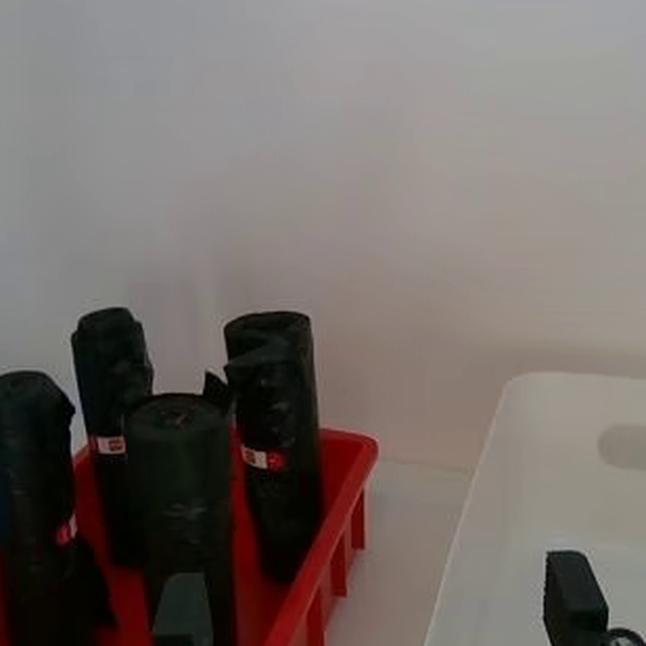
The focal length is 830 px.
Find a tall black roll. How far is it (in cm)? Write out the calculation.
Pixel: (178, 433)
Endpoints: (145, 553), (233, 550)
Size in the image = √((233 - 145)² + (553 - 550)²) = 88 px
Real size ≈ 3.8 cm
Depth = focal length × real size / size in the image = 830 × 3.8 / 88 = 35.8 cm
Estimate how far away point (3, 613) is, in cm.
41.7
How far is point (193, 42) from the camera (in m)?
0.55
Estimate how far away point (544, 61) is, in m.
0.50
